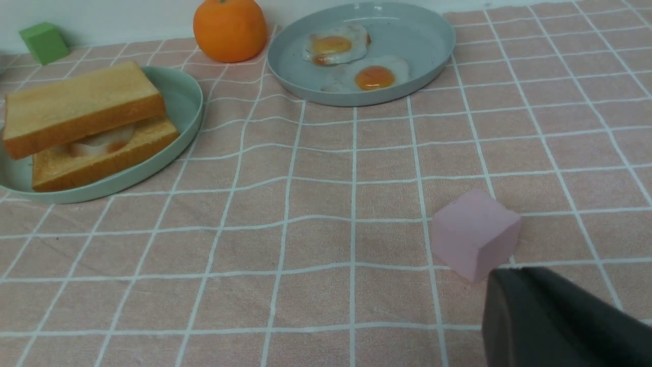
Q: To push the white fried egg at pixel (99, 145) out of the shot without it ever being centred, should the camera turn right or left? Answer in JSON.
A: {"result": "right"}
Q: In standard image coordinates, where y grows downward, which of the pink cube at pixel (473, 231) or the white fried egg at pixel (99, 145) has the smaller y value? Answer in JSON.
A: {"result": "the white fried egg"}
Q: Listing them right to left as the camera sees them, which should I name first, the pink cube at pixel (473, 231) or the white fried egg at pixel (99, 145)? Answer in JSON.
A: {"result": "the pink cube"}
Q: If the pink cube at pixel (473, 231) is ranked as less distant from the camera than the white fried egg at pixel (99, 145), is that ranking wrong or correct? Answer in JSON.
A: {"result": "correct"}
Q: Which way should the pink cube at pixel (473, 231) slide to reach the nearer side edge of the photo, right or left? Answer in JSON.
A: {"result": "right"}
